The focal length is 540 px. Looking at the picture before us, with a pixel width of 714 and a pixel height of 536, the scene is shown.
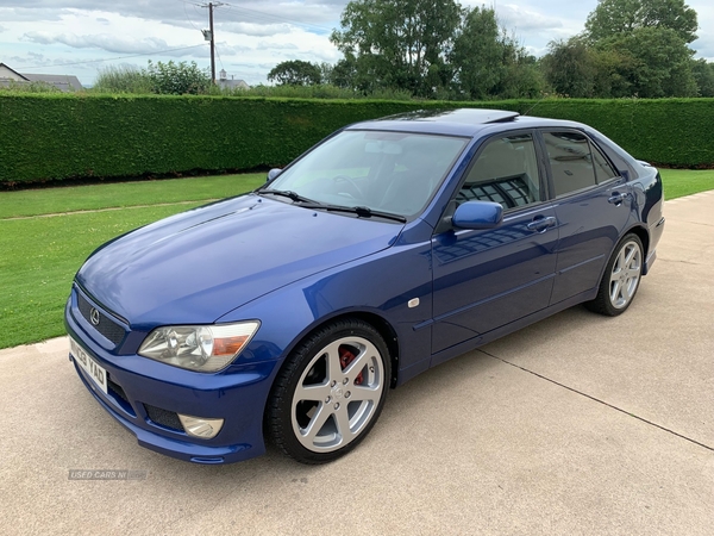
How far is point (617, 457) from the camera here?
8.91 feet

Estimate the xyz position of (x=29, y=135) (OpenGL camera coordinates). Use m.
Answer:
(-8.57, 3.47, -14.15)

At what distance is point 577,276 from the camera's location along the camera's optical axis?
3.98 metres

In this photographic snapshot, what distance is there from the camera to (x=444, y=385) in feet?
11.2

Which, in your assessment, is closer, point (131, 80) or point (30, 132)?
point (30, 132)

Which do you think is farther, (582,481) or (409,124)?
(409,124)

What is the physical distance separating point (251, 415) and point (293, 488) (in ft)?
1.46

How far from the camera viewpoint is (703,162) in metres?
19.5

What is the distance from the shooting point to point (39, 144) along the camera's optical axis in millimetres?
14328

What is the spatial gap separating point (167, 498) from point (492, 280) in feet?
6.86

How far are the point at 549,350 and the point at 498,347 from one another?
36 cm

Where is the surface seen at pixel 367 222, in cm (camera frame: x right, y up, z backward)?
(6, 25, -298)

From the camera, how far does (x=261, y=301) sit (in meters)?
2.33

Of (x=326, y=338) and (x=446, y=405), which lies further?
(x=446, y=405)

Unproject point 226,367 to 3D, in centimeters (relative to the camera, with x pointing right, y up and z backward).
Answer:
(-54, -41, -222)

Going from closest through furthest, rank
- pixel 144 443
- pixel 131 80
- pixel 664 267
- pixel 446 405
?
pixel 144 443 < pixel 446 405 < pixel 664 267 < pixel 131 80

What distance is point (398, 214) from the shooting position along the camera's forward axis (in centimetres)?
302

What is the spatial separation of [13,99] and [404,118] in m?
13.8

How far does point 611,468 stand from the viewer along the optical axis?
8.63 ft

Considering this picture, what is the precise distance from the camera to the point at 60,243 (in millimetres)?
7527

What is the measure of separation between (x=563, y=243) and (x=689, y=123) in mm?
19581

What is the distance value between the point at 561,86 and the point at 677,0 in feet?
118

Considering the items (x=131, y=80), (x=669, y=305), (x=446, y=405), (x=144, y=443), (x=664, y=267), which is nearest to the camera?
(x=144, y=443)
